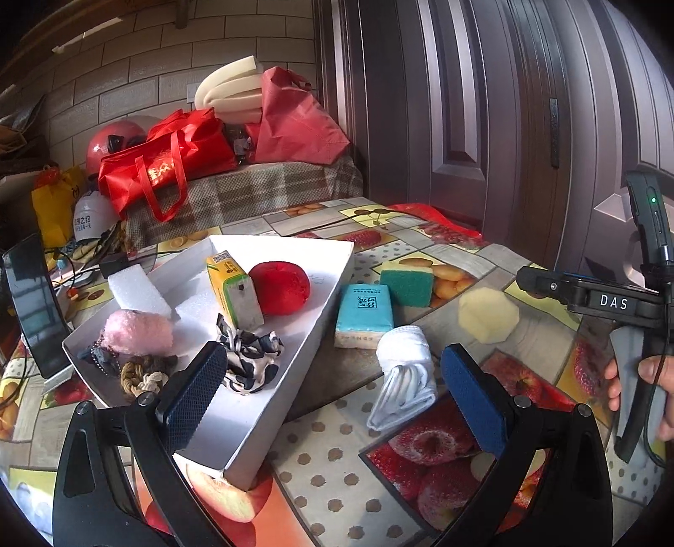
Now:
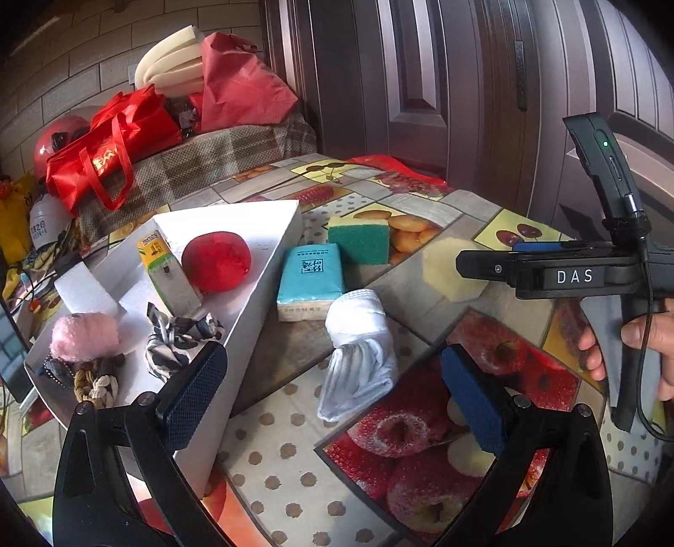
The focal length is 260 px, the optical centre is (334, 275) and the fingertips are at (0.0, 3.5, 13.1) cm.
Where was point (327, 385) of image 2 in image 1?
[381, 398]
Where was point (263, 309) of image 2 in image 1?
[321, 334]
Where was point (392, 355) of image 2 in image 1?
[433, 379]
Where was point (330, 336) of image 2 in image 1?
[379, 363]
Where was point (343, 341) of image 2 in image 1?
[393, 365]
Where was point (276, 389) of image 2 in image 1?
[329, 403]
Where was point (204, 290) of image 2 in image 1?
[265, 311]
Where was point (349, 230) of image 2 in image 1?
[400, 275]
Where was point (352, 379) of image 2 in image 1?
[401, 395]
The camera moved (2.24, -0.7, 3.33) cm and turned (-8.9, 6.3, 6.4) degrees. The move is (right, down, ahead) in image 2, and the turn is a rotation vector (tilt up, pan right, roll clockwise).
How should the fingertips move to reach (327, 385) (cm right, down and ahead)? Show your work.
Same point in image 1: (381, 398)
Lens distortion: too large to triangulate
Depth by eye ≈ 12.2 cm
Right of the camera ≈ -0.3 cm
Down from the camera ≈ 5.5 cm
Offset = (right, down, depth) - fingertips = (-0.3, 5.5, 12.2) - (0.0, 3.5, 13.1) = (-0.3, 2.0, -0.9) cm
Between the fingers? maybe
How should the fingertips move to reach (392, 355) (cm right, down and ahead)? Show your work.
Same point in image 1: (433, 379)
Lens distortion: too large to triangulate
Depth by eye ≈ 14.2 cm
Right of the camera ≈ 3.4 cm
Down from the camera ≈ 4.6 cm
Offset = (right, down, depth) - fingertips = (3.4, 4.6, 14.2) - (0.0, 3.5, 13.1) = (3.4, 1.1, 1.1) cm
Between the fingers? maybe
